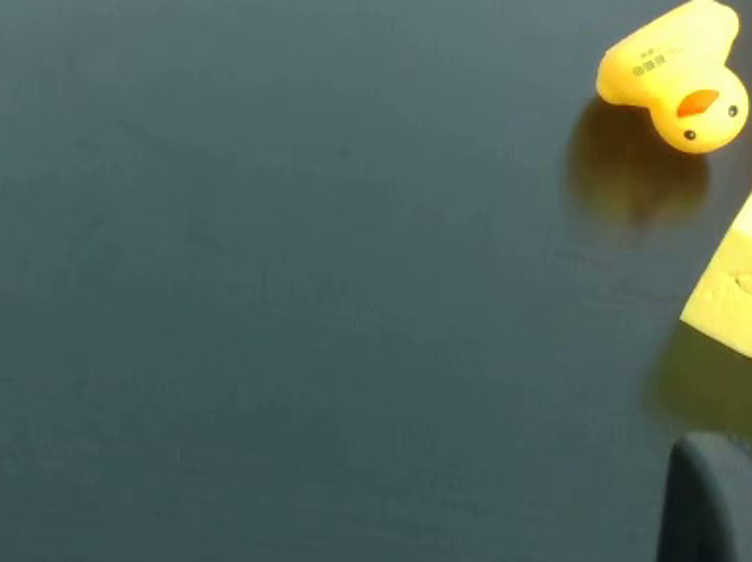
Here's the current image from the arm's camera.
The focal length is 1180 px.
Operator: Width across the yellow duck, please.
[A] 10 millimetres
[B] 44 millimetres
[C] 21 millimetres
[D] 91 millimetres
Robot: B
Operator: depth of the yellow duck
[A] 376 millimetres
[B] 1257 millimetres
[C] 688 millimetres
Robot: A
